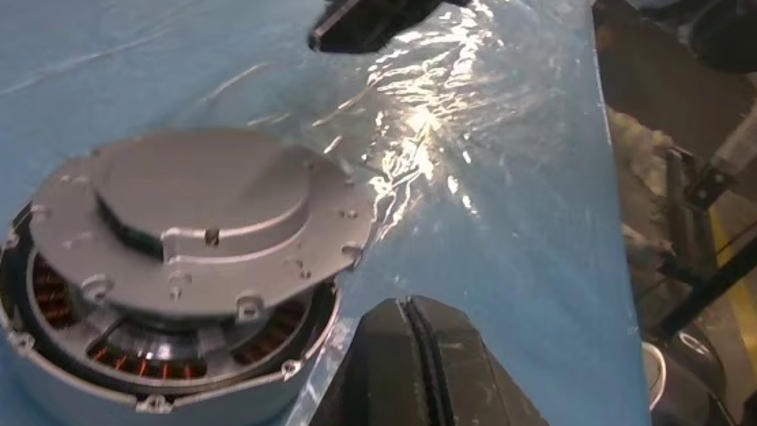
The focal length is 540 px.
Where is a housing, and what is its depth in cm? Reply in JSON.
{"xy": [155, 385], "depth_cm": 12.0}
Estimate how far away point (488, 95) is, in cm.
36.4
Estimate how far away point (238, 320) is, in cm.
12.1
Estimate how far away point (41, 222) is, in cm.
12.5
